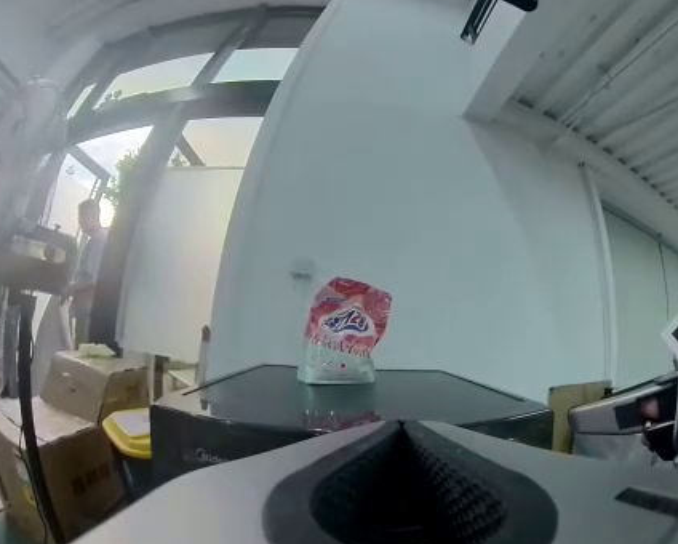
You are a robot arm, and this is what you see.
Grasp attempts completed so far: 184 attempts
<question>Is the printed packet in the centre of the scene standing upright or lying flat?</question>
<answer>Standing upright</answer>
<question>Work out how far the machine at (304, 388) is from the spot at (413, 96).</question>
<answer>Approximately 1.74 metres.</answer>
<question>How far from the camera would you say the spot at (213, 424) is?</question>
<answer>The spot at (213, 424) sits about 0.25 metres away.</answer>
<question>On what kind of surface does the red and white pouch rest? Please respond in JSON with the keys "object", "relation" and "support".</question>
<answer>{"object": "red and white pouch", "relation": "on", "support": "dark, glossy flat top"}</answer>
<question>What's the distance from my viewpoint to the spot at (413, 96)?</question>
<answer>That's 1.37 metres.</answer>
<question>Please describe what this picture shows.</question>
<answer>The picture shows a red and white pouch on a black, glossy-topped object in a white-walled room, with cardboard boxes and large windows to the left and part of a gripper in the foreground.</answer>
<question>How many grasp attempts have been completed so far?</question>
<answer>184 attempts</answer>
<question>Check whether the machine at (304, 388) lies at a greater depth than the spot at (491, 351).</question>
<answer>No.</answer>
